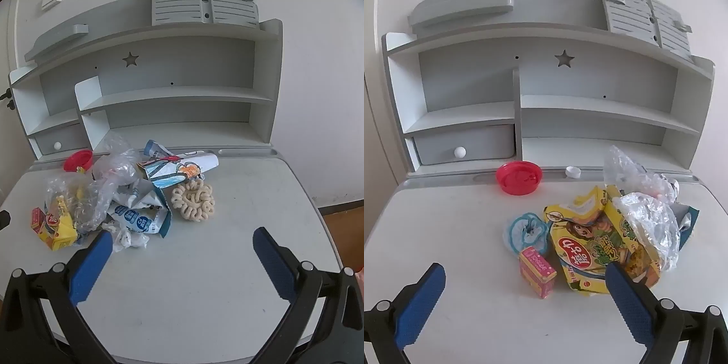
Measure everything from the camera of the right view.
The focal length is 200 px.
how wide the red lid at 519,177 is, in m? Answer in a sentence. In reality, the red lid at 519,177 is 0.084 m wide.
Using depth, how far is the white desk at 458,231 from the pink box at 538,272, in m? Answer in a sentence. Measured in 3D, the distance from the white desk at 458,231 to the pink box at 538,272 is 0.155 m.
